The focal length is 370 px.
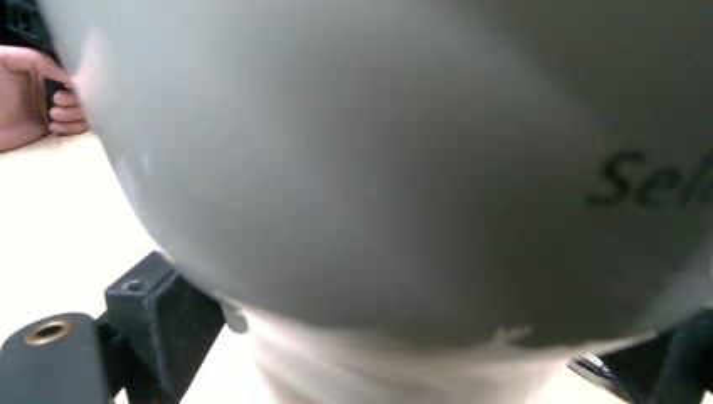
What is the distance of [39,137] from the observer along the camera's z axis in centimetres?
36.5

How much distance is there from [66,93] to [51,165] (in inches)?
3.09

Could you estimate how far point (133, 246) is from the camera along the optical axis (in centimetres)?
24.7

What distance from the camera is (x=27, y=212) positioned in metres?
0.27

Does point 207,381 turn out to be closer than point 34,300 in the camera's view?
Yes

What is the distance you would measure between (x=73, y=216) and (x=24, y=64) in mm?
159

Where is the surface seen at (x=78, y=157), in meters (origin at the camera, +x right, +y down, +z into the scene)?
(-0.262, -0.042, 0.342)

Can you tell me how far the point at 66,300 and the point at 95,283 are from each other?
16 mm

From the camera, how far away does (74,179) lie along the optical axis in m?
0.31

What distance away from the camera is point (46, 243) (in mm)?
246

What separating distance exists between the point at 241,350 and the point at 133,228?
14.0 cm

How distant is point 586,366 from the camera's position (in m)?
0.18

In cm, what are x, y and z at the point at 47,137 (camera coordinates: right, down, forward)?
(-31.7, -6.6, 37.3)

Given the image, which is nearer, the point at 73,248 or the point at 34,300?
the point at 34,300

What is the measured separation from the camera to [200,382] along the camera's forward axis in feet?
0.57

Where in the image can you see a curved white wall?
[379,152]

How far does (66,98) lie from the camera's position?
1.165 ft

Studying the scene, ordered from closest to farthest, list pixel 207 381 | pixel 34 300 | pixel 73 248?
pixel 207 381, pixel 34 300, pixel 73 248
